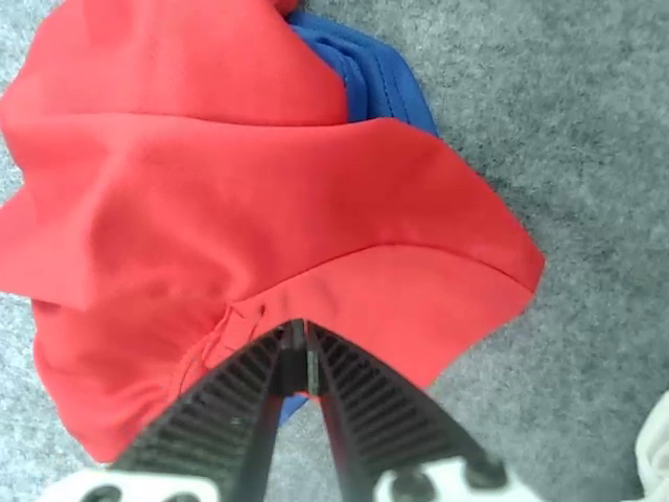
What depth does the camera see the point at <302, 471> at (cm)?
23.8cm

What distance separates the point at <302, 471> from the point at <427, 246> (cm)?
13.3cm

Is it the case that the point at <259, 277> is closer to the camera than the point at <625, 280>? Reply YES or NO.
YES

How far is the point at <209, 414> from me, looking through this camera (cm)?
9.3cm

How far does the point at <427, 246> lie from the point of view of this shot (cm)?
18.9cm

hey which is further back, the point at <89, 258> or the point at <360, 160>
the point at <360, 160>

